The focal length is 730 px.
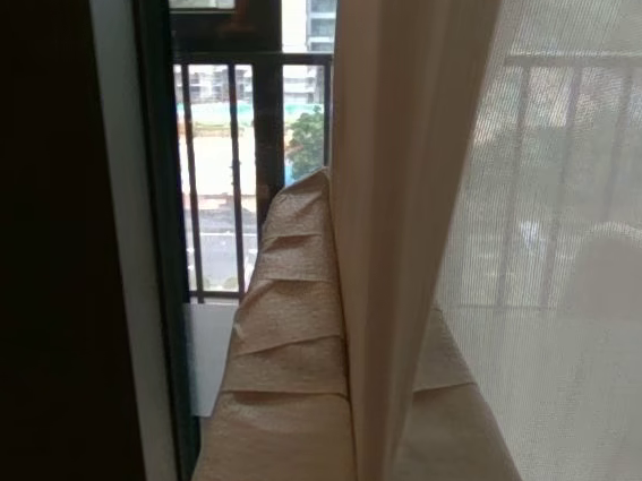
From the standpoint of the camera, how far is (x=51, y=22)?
237 millimetres

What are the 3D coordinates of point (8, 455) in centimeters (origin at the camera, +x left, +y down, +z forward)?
(14.0, 9.7, 31.7)

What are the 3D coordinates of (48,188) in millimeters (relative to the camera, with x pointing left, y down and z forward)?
(100, -19, 263)

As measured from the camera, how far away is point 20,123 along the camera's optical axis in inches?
9.89

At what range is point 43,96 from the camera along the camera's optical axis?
0.248 meters

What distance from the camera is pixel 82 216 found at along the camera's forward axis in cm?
26.8

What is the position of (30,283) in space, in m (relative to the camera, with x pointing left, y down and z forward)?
(0.114, 0.018, 0.279)

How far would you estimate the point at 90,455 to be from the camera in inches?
12.46

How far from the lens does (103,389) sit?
0.302 meters

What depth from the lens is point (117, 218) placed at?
0.272m

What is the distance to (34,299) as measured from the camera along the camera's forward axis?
28.3cm

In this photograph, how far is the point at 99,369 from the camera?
298mm
